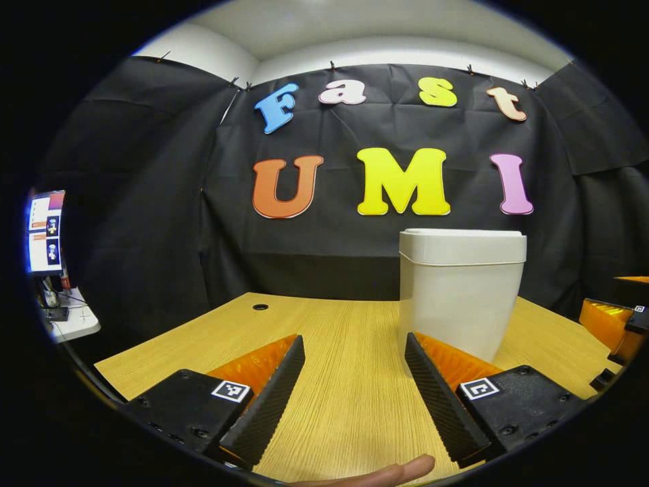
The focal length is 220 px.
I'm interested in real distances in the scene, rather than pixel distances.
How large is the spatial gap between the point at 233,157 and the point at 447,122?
3.013ft

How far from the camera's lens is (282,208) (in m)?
0.779

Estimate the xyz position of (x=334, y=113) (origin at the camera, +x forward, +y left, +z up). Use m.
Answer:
(0.765, -0.021, 0.623)

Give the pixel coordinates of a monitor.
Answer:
[45, 233]

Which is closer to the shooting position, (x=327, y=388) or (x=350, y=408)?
(x=350, y=408)

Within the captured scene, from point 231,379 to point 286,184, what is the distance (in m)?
0.782

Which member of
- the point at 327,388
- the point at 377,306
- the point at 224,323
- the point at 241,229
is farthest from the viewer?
the point at 241,229

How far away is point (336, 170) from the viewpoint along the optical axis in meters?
0.752

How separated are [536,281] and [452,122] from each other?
0.826 m

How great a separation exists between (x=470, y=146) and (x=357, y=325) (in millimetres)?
848

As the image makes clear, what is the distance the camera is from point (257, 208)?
2.616 feet

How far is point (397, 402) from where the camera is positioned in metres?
0.208

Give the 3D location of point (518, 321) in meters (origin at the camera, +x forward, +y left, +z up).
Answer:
(0.367, -0.514, -0.241)

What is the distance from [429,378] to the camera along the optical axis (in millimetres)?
83

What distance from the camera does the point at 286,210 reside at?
0.777m

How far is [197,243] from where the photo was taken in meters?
0.819

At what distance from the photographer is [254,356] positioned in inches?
4.33

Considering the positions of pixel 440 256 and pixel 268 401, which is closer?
pixel 268 401
